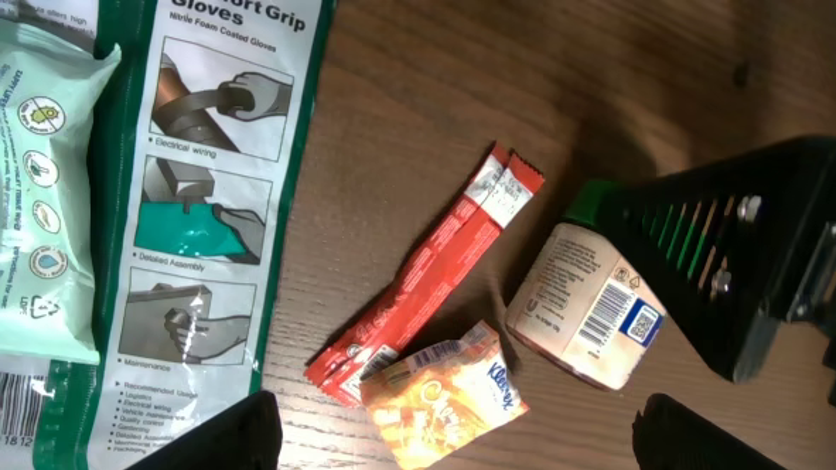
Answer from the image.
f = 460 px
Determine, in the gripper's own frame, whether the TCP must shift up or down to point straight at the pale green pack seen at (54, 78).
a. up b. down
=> a
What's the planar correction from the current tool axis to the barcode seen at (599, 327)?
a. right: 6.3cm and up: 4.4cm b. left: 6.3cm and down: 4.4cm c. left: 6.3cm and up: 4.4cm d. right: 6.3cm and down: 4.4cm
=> d
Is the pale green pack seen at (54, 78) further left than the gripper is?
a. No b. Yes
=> b
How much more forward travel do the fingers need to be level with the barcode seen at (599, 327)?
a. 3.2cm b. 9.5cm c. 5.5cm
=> b
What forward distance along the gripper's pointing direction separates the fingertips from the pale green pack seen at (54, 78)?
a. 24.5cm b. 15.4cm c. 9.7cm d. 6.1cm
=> c
